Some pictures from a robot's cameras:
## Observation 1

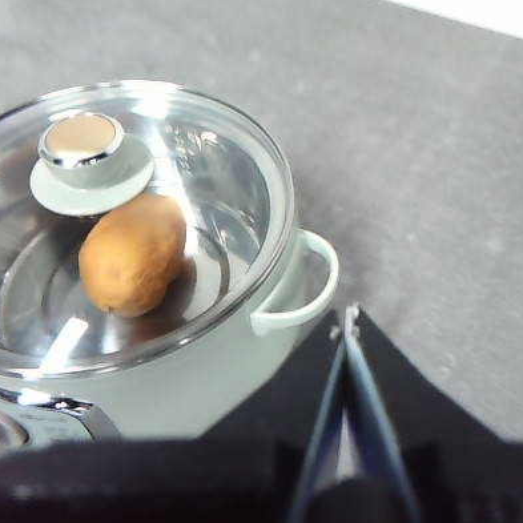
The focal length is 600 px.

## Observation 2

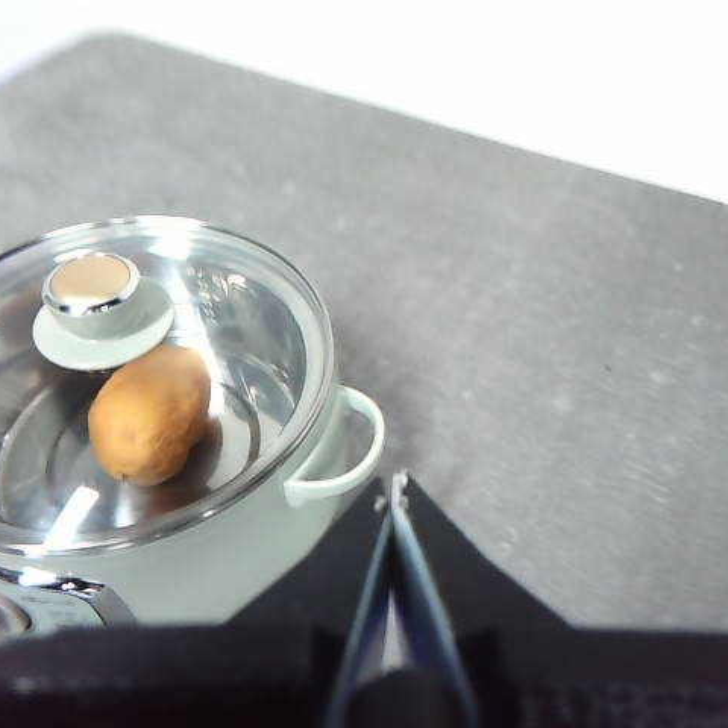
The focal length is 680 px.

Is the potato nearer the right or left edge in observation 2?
left
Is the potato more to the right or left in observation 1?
left
